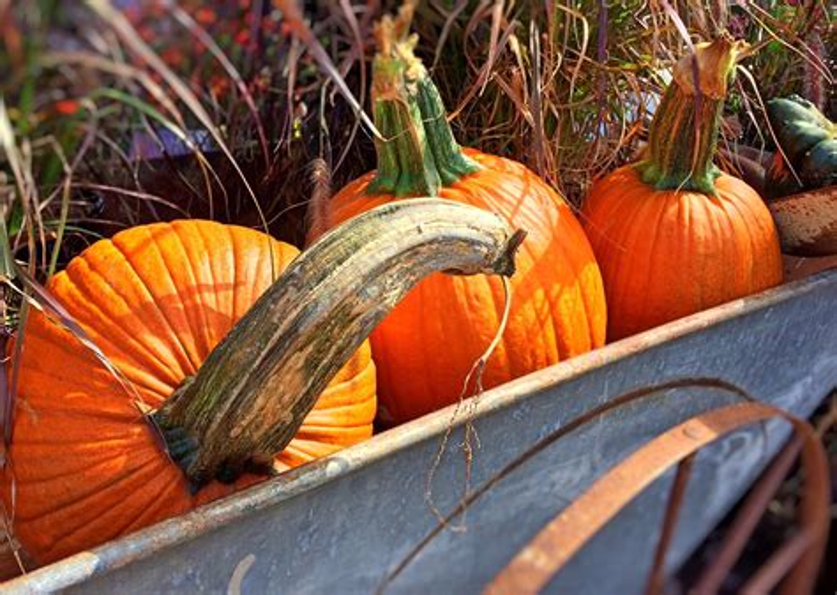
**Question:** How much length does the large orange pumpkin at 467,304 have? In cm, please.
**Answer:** Around 32.1 cm.

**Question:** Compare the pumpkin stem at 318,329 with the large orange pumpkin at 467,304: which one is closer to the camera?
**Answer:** The pumpkin stem.

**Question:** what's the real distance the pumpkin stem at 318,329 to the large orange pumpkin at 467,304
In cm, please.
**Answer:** Around 26.8 cm.

